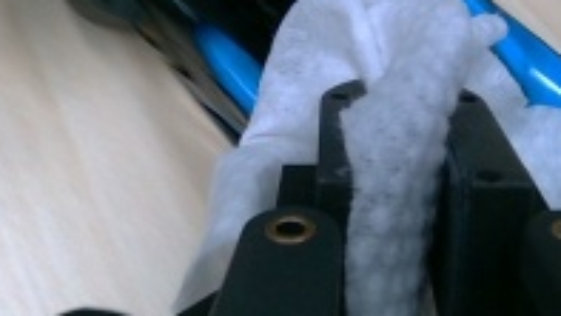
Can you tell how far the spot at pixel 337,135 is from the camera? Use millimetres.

81

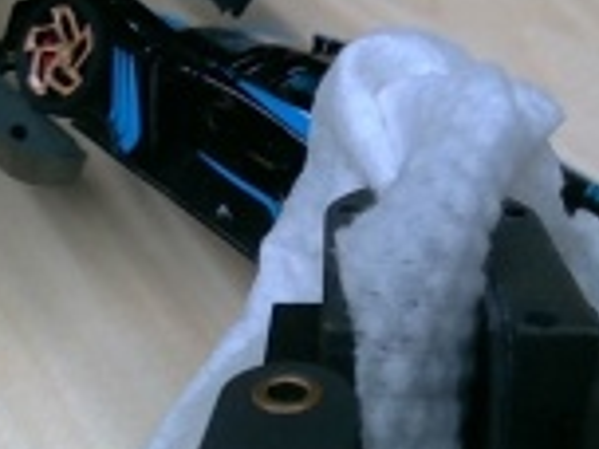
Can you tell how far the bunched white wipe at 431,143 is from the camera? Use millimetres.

96

